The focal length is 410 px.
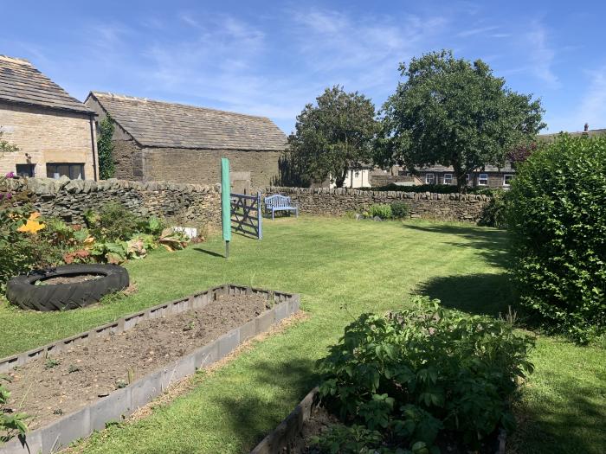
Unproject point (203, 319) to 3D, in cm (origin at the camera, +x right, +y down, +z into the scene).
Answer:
(-149, 138, 614)

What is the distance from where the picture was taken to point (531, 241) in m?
6.13

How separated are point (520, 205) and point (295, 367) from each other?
411 centimetres

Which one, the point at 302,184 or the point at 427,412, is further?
the point at 302,184

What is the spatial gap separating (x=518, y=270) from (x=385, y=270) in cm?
415

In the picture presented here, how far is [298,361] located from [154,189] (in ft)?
34.6

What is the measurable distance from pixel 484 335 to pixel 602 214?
297 cm

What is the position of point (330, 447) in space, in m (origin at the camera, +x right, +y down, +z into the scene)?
(0.19, 1.54, 2.87)

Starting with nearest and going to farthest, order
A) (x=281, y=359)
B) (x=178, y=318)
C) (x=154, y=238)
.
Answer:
1. (x=281, y=359)
2. (x=178, y=318)
3. (x=154, y=238)

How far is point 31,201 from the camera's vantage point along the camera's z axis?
9.78m

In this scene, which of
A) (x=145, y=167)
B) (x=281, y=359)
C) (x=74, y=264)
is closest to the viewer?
(x=281, y=359)

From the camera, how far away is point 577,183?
5.64 meters

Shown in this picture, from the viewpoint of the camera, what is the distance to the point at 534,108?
33.4 meters

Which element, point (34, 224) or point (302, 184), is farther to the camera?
point (302, 184)

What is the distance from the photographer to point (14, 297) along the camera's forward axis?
277 inches

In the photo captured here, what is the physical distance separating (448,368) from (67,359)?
4161 mm

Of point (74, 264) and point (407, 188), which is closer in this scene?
point (74, 264)

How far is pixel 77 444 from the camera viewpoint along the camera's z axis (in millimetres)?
3469

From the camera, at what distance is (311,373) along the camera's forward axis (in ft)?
15.7

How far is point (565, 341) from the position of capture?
561 centimetres

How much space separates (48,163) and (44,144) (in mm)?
794

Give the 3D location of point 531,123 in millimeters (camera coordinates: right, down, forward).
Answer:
(18879, -8565, 33969)

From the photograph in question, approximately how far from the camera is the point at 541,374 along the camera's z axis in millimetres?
4711
